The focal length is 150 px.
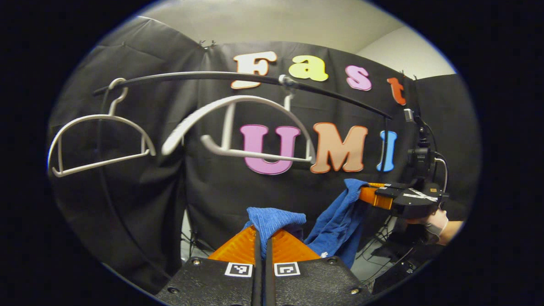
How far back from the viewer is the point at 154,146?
21.07 inches

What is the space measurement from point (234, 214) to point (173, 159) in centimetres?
52.0

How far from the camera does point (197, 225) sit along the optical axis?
0.834m

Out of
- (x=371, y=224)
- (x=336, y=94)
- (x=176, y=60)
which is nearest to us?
(x=336, y=94)

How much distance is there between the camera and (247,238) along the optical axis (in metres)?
0.103

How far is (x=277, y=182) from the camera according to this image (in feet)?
2.581

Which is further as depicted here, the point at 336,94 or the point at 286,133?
the point at 286,133

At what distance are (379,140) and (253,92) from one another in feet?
2.695

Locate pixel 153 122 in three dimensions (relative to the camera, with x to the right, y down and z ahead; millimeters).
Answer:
(-555, -174, 511)

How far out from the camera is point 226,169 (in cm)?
79.3

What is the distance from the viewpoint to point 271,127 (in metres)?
0.741

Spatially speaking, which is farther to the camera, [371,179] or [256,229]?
[371,179]

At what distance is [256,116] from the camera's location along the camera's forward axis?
743 millimetres

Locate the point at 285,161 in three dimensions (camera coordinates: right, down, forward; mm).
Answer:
(74, 53, 769)

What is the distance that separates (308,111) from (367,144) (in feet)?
1.354

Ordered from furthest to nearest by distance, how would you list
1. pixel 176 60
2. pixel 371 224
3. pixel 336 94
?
pixel 371 224, pixel 176 60, pixel 336 94

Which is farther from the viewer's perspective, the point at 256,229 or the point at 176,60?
the point at 176,60

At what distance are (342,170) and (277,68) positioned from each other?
760 mm

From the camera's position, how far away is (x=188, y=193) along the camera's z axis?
808 millimetres

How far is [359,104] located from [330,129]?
1.135 ft

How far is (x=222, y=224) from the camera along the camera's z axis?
0.825 m

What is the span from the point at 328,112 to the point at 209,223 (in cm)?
107.9

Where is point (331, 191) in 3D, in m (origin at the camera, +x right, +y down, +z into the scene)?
(0.348, 0.252, 0.776)
